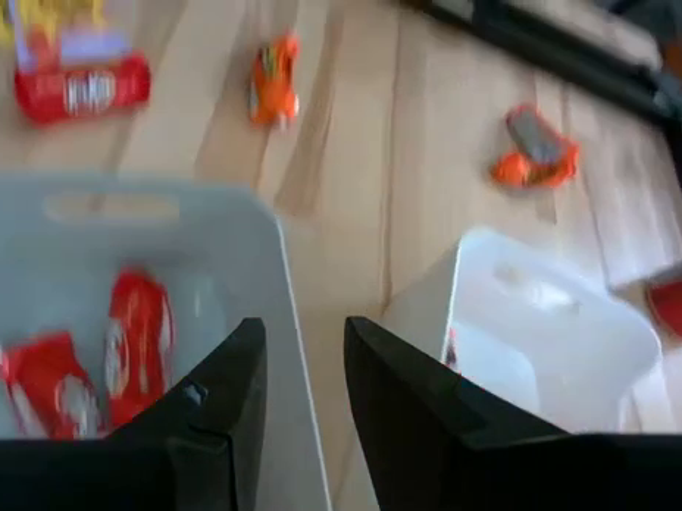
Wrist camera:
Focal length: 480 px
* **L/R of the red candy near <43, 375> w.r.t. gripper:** left
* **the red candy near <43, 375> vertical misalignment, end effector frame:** down: 6 cm
